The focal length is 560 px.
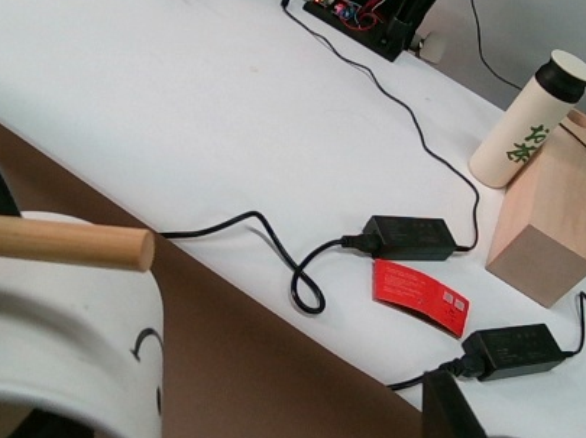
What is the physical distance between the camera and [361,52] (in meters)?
0.980

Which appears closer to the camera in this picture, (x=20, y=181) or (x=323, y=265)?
(x=20, y=181)

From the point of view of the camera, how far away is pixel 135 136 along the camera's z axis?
0.640 meters

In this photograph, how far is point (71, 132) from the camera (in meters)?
0.607

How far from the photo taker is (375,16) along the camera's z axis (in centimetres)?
100.7

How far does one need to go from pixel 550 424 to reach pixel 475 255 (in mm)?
215

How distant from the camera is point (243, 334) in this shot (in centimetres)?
51.7

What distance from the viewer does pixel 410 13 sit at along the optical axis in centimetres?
99.5

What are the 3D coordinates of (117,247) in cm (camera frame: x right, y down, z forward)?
(-3.9, 0.6, 12.4)

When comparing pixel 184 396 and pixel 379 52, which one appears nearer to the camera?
pixel 184 396

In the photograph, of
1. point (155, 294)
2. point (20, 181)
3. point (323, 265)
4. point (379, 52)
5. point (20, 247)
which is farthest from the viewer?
point (379, 52)

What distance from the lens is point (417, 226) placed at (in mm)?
672

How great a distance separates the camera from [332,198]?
0.694 m

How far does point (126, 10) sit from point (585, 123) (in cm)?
74.7

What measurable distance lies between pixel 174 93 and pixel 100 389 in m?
0.615

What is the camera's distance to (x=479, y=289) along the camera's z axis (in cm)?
68.4

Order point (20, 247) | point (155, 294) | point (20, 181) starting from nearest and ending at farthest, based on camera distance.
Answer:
point (20, 247) → point (155, 294) → point (20, 181)

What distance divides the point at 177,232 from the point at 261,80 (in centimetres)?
32.7

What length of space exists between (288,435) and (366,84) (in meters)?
0.610

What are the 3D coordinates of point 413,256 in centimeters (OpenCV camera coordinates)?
(14.1, 4.3, 66.4)

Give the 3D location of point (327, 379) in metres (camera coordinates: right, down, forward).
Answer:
(0.031, 0.144, 0.519)

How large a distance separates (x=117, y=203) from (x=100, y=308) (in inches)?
16.64

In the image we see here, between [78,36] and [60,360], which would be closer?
[60,360]
